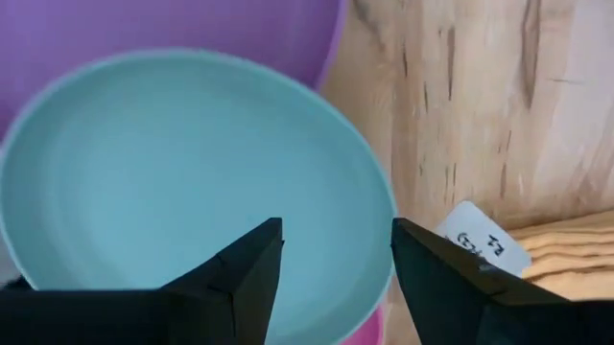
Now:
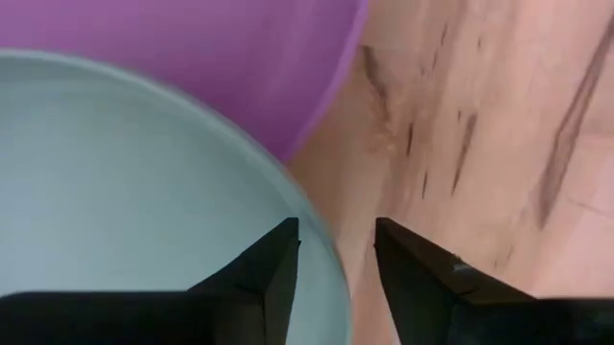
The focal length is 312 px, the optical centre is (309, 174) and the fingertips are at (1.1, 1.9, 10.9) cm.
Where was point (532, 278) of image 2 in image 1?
[533, 156]
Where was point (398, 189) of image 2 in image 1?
[405, 106]
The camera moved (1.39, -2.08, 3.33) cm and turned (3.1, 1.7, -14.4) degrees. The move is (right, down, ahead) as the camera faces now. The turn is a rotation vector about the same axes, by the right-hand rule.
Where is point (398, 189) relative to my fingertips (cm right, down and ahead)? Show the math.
In image 1: (405, 106)
Lens distortion: small
With the camera's turn undone = (405, 106) rotated by (-3.1, -1.7, 14.4) degrees = (406, 148)
Parallax in y = 148 - 189 = -41 px
Pixels from centre = 148 - 174 = -26 px
Depth = (focal length * move down - pixels from centre * move ahead) / parallax = (312 * (-2.08) - (-26) * 3.33) / (-41) = (-648.96 - (-86.58)) / (-41) = -562.38 / (-41) = 13.7 cm
Right of the camera = (x - centre x) * depth / focal length = (398 - 309) * 13.7 / 312 = 3.9 cm
Down from the camera = (y - centre y) * depth / focal length = (189 - 174) * 13.7 / 312 = 0.7 cm
From the fingertips = (right, down, depth) - fingertips = (3.9, 0.7, 13.7) - (1.1, 1.9, 10.9) = (2.8, -1.2, 2.8) cm
Would closing now pinch that exact spot? no
